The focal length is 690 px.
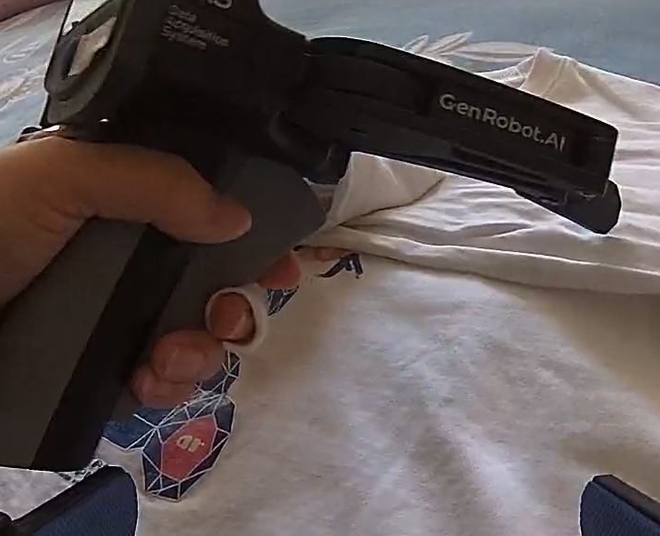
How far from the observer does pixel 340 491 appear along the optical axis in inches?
7.81

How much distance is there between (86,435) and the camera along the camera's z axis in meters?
0.176

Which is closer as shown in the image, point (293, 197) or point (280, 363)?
point (293, 197)

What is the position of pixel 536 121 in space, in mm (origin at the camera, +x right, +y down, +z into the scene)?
(50, -36, 161)

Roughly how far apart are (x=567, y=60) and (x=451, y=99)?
0.250 m

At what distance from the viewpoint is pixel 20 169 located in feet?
0.504

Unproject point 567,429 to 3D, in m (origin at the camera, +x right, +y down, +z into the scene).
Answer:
(0.070, 0.047, 0.192)

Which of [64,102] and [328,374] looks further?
[328,374]

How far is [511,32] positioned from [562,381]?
332 millimetres

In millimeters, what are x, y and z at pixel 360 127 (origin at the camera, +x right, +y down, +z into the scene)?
(7, -34, 165)

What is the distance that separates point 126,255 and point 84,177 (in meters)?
0.023

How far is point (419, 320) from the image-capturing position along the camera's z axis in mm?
245

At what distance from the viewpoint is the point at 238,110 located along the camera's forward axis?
158mm

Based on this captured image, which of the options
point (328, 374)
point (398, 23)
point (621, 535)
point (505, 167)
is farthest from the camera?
point (398, 23)

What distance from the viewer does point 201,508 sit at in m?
0.207

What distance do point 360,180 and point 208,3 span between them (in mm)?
150

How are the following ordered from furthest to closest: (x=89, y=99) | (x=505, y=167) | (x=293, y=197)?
(x=293, y=197) > (x=505, y=167) > (x=89, y=99)

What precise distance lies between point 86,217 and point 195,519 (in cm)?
10.1

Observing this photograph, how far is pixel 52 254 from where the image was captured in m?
0.166

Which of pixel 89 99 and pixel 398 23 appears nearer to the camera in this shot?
pixel 89 99

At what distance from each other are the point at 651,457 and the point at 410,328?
9.7 centimetres

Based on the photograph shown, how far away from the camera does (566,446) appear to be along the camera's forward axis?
18.8 centimetres

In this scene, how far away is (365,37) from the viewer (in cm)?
52.6
